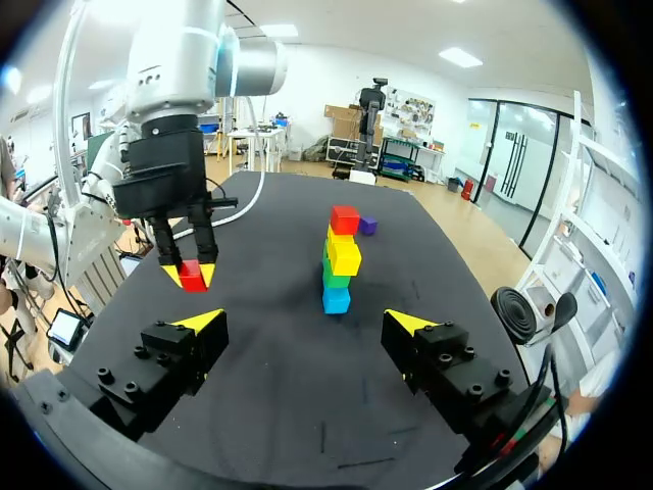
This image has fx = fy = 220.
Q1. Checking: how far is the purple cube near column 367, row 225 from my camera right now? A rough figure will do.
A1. 460 mm.

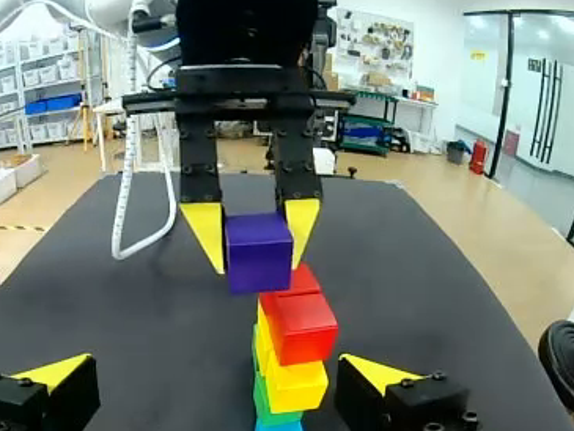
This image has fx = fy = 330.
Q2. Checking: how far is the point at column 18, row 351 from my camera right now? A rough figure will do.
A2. 228 mm.

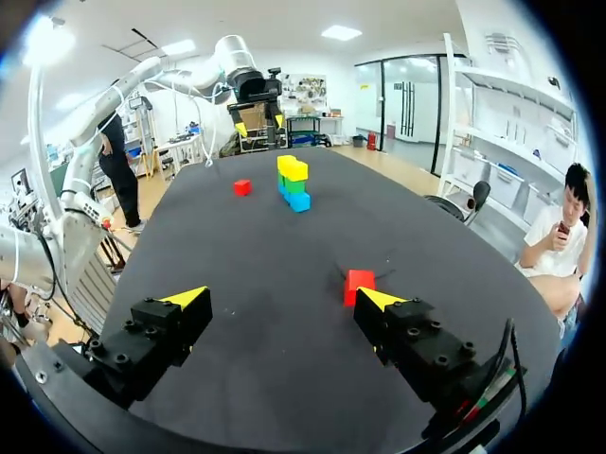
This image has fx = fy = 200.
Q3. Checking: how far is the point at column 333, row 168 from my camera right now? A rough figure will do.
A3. 627 mm.

